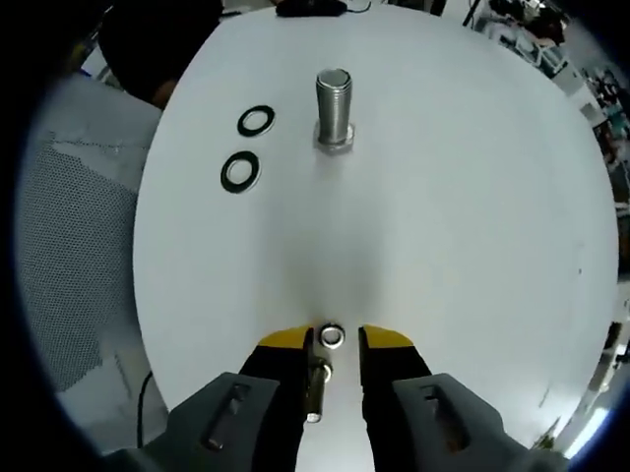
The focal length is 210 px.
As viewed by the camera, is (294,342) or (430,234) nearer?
(294,342)

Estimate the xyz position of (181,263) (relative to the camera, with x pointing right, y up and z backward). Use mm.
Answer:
(-123, -23, -146)

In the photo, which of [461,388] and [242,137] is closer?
[461,388]

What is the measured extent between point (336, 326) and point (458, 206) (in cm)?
13.3

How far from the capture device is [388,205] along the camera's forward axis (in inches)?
5.69

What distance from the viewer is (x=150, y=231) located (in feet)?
0.49

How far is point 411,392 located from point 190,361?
190mm

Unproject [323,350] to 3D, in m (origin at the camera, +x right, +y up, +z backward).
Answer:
(-0.002, -0.083, -0.136)

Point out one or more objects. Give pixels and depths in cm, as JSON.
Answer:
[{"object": "small silver washer", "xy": [334, 336], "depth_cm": 13.7}]

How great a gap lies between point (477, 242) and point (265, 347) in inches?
6.73

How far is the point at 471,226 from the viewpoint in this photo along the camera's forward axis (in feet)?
0.46

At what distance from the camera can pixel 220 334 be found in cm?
14.0

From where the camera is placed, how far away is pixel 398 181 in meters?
0.15

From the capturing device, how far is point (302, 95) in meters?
0.16

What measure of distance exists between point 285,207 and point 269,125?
7.7 cm

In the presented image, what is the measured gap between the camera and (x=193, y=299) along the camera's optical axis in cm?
14.3

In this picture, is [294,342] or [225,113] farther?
[225,113]

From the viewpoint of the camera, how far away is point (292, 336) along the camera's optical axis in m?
0.09
